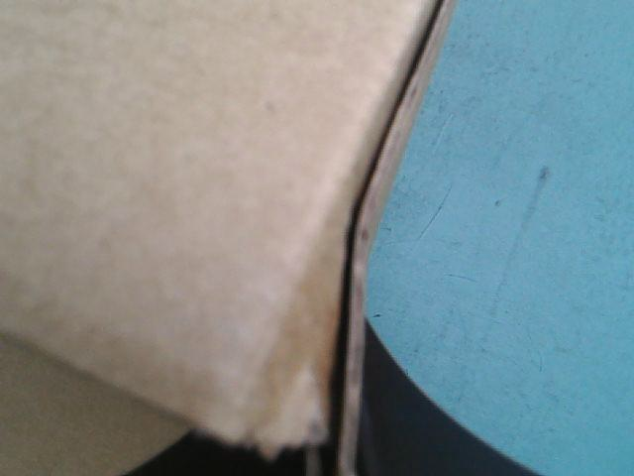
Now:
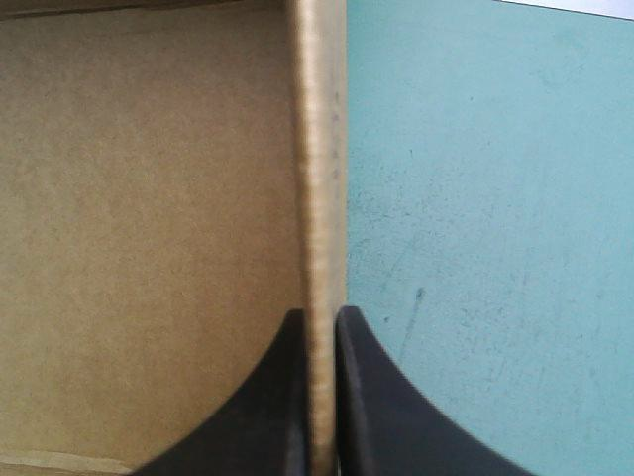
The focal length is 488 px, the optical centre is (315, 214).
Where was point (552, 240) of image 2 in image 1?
out of view
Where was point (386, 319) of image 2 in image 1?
[497, 203]
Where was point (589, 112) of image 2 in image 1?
out of view
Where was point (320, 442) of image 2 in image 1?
moved
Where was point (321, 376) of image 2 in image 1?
moved
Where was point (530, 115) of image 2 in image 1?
out of view
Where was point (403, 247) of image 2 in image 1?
[526, 112]
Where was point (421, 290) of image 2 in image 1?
[546, 169]
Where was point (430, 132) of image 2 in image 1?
out of view
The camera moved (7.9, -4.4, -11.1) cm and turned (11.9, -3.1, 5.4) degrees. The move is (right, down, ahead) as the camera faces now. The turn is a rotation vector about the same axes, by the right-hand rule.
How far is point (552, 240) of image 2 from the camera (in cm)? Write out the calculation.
Same point in image 1: out of view, so can't triangulate
Estimated depth ~ 44.3 cm
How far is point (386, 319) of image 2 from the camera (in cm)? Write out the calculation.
Same point in image 1: (497, 203)
Lens distortion: small
Corrected for the turn = (497, 203) rotated by (-11.9, 3.1, -5.4) degrees = (533, 287)
Shift in x = 533 - 386 = 147 px
Pixels from centre = 533 - 315 = 218 px
Depth = (focal length * move right - pixels from centre * move ahead) / shift = (488 * 7.9 - 218 * (-11.1)) / 147 = (3855.2 - (-2419.8)) / 147 = 6275 / 147 = 42.7 cm
